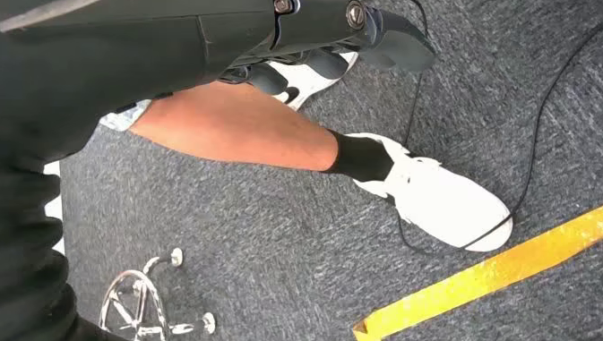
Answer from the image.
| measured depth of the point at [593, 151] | 52 cm |
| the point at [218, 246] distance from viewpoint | 98 cm |
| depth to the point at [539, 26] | 58 cm |
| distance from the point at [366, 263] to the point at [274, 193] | 27 cm |
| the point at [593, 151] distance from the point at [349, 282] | 45 cm |
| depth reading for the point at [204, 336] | 97 cm |
